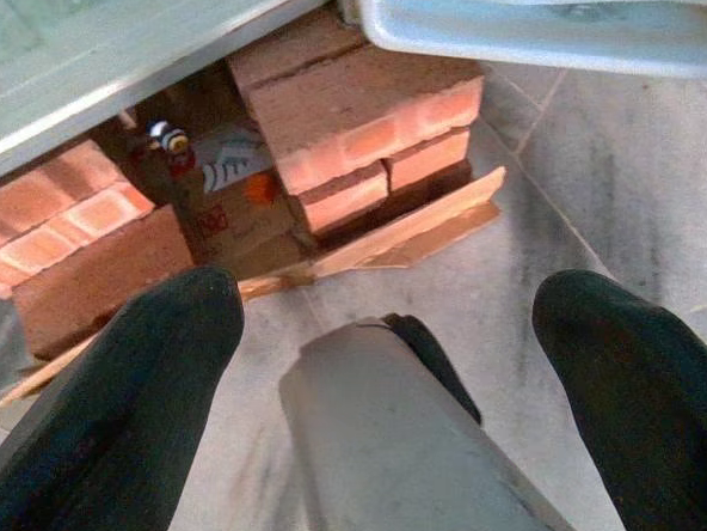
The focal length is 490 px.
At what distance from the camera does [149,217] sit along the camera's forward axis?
1.826 ft

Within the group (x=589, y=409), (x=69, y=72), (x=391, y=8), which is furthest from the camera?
(x=69, y=72)

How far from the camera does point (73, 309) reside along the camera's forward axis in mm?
528

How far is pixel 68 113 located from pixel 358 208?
0.275 metres

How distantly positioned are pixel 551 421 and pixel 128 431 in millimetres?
508

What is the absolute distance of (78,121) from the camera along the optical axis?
41.3 cm

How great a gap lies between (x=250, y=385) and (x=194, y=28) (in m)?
0.361

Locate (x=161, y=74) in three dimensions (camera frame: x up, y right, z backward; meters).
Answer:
(0.165, -0.166, -0.419)

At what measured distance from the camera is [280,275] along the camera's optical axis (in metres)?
0.522

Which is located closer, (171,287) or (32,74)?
(171,287)

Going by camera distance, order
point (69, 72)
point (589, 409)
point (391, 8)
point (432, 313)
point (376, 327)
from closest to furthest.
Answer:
1. point (589, 409)
2. point (376, 327)
3. point (391, 8)
4. point (69, 72)
5. point (432, 313)

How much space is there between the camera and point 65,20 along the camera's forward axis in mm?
437

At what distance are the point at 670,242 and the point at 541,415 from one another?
26.0cm

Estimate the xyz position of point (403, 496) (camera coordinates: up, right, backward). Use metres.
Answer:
(-0.062, 0.013, -0.129)

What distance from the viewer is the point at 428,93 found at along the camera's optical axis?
426 millimetres

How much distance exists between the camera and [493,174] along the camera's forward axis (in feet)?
1.699

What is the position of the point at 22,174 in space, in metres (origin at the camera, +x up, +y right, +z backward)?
(0.084, -0.303, -0.444)

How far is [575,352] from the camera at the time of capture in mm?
88

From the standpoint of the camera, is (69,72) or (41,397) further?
(69,72)

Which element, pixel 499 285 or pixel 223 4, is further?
pixel 499 285

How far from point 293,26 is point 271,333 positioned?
12.71 inches

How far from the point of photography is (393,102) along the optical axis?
1.398ft

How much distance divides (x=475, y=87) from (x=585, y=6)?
0.132 m
